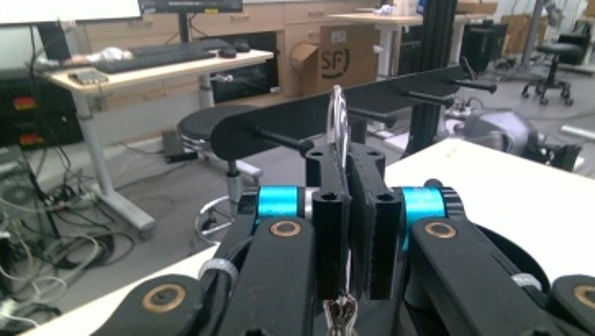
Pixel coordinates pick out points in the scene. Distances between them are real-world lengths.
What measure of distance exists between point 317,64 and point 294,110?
7.806 feet

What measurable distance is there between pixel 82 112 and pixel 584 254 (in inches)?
63.77

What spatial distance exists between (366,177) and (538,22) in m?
4.54

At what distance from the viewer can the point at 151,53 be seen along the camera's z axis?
4.826ft

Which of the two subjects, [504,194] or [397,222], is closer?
[397,222]

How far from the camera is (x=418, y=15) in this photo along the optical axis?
82.51 inches

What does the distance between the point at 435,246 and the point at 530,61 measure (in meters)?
4.70

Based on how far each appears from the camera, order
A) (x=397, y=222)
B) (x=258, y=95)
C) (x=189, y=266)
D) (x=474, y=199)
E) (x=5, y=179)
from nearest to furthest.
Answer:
(x=397, y=222), (x=189, y=266), (x=474, y=199), (x=5, y=179), (x=258, y=95)

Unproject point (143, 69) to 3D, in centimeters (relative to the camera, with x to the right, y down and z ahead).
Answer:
(-55.6, -35.6, 131.0)

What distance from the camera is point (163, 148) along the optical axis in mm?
2242

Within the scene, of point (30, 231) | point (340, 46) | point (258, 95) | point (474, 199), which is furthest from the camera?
point (258, 95)

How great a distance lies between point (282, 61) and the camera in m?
2.73

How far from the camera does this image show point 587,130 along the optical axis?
7.558ft

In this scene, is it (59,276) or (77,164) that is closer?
(59,276)

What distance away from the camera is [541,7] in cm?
348.6

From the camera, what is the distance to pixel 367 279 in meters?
0.09

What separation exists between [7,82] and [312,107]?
251.6 cm

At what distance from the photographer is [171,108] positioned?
172.4cm

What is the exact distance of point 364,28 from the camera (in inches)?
98.23

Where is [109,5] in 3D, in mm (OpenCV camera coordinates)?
(-727, -628, 1403)

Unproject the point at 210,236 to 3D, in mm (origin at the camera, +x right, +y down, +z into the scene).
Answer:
(-337, 269, 1399)

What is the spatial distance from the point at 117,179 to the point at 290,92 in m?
1.46

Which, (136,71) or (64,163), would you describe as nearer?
(136,71)
